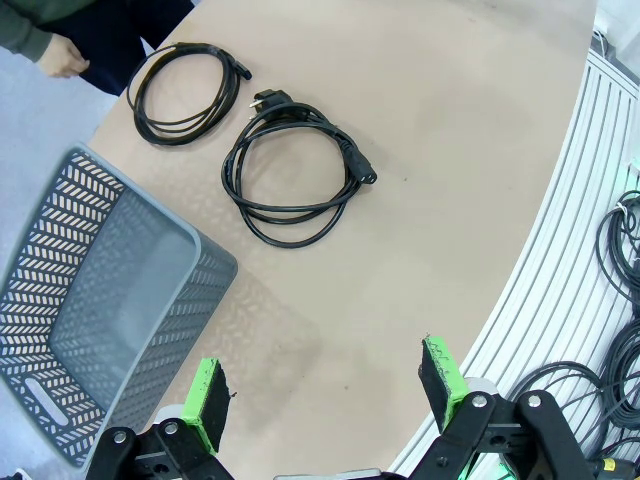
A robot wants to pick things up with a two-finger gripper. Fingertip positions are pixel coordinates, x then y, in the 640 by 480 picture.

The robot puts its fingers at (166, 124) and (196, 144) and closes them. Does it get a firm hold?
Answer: No

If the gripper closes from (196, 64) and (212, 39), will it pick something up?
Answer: Yes

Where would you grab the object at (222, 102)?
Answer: [[170, 156], [185, 115]]

